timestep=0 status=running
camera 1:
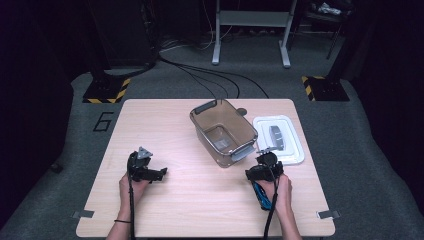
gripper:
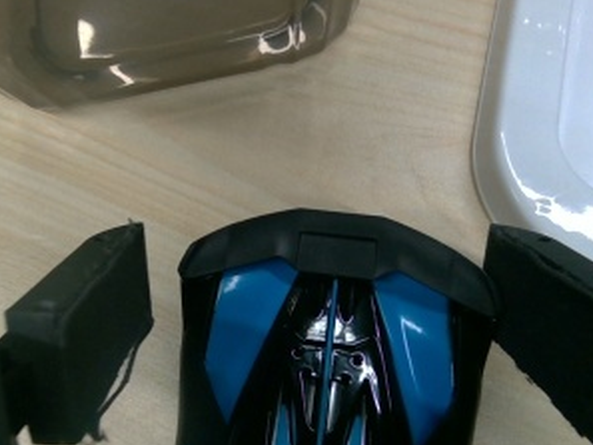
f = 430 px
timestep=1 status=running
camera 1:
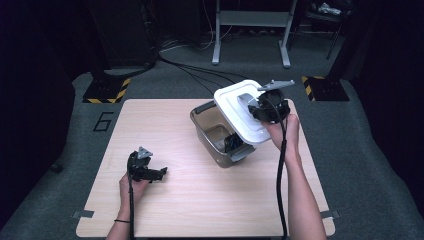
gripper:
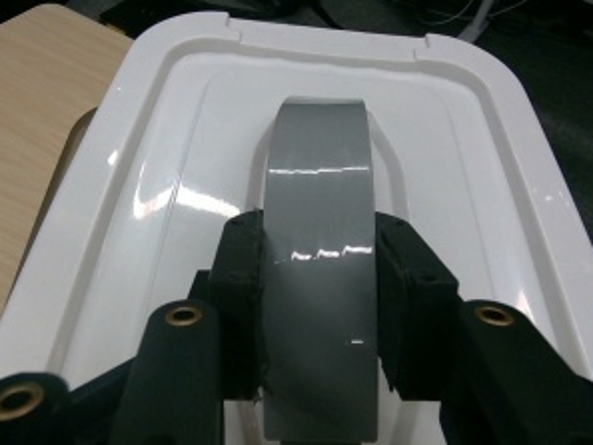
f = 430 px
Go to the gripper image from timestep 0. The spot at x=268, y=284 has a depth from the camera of 8 cm.
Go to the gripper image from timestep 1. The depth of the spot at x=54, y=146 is 43 cm.
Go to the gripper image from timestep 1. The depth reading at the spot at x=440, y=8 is 188 cm.
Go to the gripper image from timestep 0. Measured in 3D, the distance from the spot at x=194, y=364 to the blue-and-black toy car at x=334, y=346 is 3 cm.
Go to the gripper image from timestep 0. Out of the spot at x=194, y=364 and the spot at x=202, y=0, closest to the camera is the spot at x=194, y=364.
